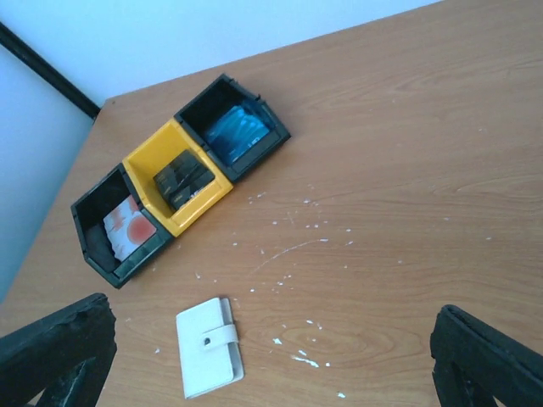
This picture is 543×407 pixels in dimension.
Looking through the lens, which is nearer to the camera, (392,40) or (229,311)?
(229,311)

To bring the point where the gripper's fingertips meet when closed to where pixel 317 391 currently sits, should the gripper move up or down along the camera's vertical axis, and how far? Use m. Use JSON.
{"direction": "down", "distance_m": 0.173}

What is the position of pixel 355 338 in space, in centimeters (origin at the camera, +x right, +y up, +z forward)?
(9.3, -15.2, 36.8)

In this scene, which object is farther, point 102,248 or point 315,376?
point 102,248

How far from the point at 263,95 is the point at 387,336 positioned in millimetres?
475

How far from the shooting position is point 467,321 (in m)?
0.081

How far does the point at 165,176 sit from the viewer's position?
0.607m

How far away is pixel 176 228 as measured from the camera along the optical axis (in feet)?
1.670

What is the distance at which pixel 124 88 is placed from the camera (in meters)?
0.872

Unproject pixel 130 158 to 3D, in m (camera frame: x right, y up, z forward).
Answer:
(-0.247, 0.075, 0.579)

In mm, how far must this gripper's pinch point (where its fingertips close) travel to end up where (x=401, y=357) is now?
308

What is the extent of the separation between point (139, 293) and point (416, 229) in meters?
0.416

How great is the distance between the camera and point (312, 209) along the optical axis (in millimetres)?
472

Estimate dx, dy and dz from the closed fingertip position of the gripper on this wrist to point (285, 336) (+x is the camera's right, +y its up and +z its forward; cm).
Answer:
(1.6, -12.9, 30.4)

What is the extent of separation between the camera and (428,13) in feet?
1.894

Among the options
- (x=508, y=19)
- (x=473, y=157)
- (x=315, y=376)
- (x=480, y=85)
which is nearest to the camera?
(x=315, y=376)

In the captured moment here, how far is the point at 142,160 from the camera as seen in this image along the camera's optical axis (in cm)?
59.4

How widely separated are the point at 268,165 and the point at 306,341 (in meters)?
0.277

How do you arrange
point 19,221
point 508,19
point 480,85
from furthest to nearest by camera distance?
point 19,221, point 508,19, point 480,85

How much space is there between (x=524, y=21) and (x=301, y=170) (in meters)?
0.397

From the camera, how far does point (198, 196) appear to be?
0.509 m

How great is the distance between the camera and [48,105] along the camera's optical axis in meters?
0.842

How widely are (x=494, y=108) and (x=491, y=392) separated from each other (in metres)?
0.471

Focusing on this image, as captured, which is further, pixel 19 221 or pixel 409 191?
pixel 19 221

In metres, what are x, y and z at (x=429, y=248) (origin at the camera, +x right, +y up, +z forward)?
(0.184, -0.054, 0.384)

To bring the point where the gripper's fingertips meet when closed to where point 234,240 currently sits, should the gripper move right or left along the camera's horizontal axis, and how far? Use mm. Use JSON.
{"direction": "left", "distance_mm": 56}

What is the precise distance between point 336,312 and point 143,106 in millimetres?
675
